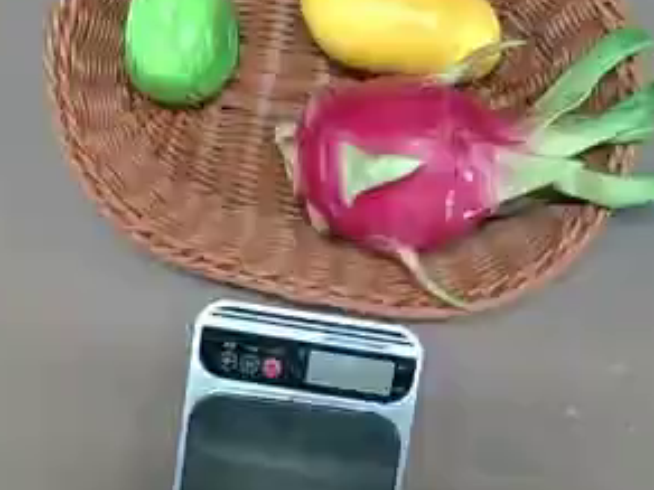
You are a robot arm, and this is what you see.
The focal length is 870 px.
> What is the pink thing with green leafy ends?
A dragon fruit
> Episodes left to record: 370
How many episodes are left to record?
There are 370 episodes left to record.
> Is the point at <641, 475> nearer the camera than the point at <372, 108>, or is it the reverse?
The closer one is the point at <372, 108>.
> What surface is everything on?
Everything is on a plain grey surface.
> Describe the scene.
A brown woven basket holds a pink dragon fruit with green leafy ends, a yellow fruit-like item and a green one. Below it is a white digital scale with a dark weighing surface. Both sit on a plain grey surface.
> Is the white electronic scale @ <290, 462> more than 10 inches from where the picture was taken? (yes/no)
yes
